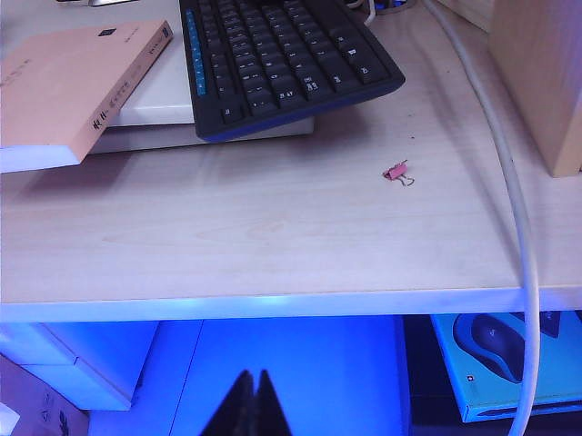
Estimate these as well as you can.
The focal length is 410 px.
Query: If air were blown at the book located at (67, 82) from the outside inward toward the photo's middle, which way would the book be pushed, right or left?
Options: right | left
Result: right
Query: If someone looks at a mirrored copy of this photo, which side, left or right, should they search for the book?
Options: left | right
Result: right
